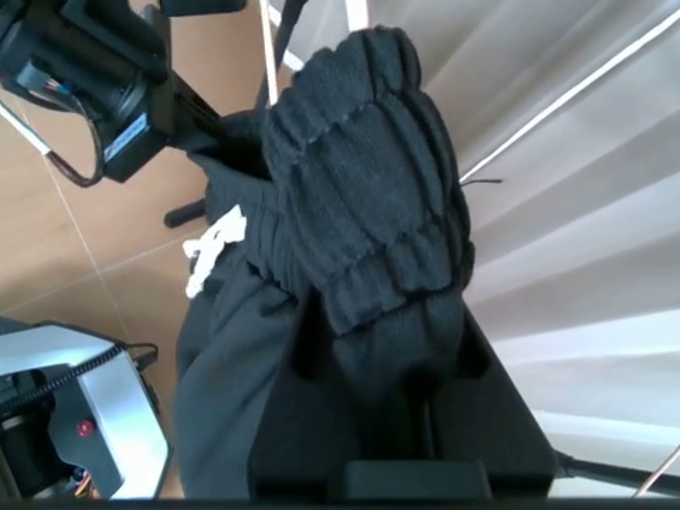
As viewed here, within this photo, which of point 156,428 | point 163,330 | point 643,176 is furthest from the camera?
point 163,330

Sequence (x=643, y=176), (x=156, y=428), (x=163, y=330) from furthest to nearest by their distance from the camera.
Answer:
(x=163, y=330)
(x=156, y=428)
(x=643, y=176)

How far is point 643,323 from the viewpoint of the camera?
31.85 inches

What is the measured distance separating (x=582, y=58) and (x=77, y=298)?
1.194 metres

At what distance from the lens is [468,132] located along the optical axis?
97.0 centimetres

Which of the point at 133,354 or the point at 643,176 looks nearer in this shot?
the point at 643,176

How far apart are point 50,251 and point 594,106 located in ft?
4.020

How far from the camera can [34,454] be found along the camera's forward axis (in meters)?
0.860

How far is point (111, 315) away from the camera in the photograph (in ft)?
3.761

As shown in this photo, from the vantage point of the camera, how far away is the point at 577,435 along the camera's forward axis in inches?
43.80

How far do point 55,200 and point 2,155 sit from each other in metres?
0.174

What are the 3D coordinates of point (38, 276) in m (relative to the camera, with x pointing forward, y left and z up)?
(1.109, 0.745, -0.054)

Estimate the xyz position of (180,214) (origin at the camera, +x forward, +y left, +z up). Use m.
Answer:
(1.256, 0.442, 0.112)

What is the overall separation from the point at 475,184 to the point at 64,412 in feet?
3.170

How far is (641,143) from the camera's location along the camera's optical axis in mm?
686

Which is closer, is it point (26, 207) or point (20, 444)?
point (20, 444)

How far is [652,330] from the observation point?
0.802m

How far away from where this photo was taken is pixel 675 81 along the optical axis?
612mm

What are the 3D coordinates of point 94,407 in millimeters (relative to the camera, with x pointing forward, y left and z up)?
(878, 480, -297)

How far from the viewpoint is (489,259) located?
3.551ft

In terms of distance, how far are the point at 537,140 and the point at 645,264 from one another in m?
0.279

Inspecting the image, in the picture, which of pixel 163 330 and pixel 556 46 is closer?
pixel 556 46

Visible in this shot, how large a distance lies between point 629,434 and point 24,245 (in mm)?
1456
